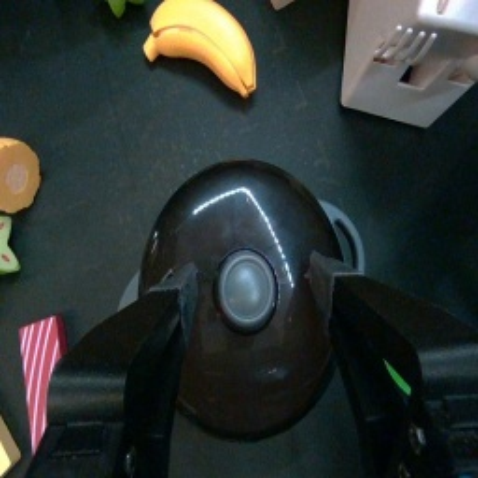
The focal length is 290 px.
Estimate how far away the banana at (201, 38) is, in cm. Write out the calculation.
Physical size ~ 8.0 cm
Edge pixels: (152, 20), (255, 59)
Apparent size = sqrt((255 - 152)**2 + (59 - 20)**2) = 110 px
Distance from the camera = focal length * physical size / apparent size = 290 * 8.0 / 110 = 21.1 cm
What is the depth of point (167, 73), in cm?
23.5
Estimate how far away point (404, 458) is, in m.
0.079
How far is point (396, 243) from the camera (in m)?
0.221
